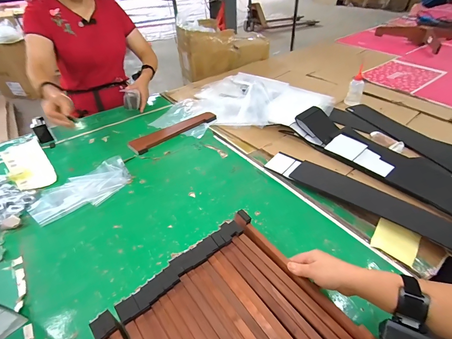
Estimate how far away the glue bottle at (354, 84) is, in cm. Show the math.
Edge pixels: (362, 64), (349, 106)
True size: about 17.6 cm
Apparent size = sqrt((362 - 349)^2 + (106 - 64)^2) = 44 px
Focal length: about 250 px
Distance = focal length * true size / apparent size = 250 * 17.6 / 44 = 100.0 cm
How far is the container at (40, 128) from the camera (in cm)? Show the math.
Edge pixels: (34, 117), (47, 143)
True size: about 11.0 cm
Apparent size = sqrt((47 - 34)^2 + (143 - 117)^2) = 29 px
Distance = focal length * true size / apparent size = 250 * 11.0 / 29 = 94.8 cm
